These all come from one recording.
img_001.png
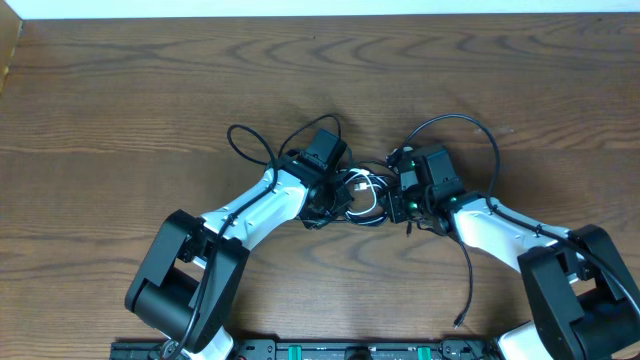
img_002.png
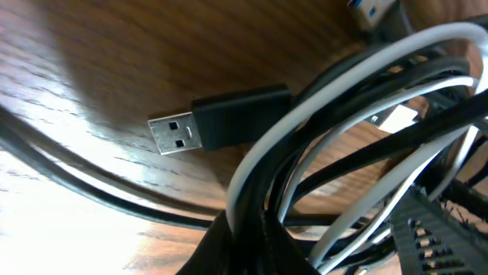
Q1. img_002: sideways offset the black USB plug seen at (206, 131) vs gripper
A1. left by 12mm

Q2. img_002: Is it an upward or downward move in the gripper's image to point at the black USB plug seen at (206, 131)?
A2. up

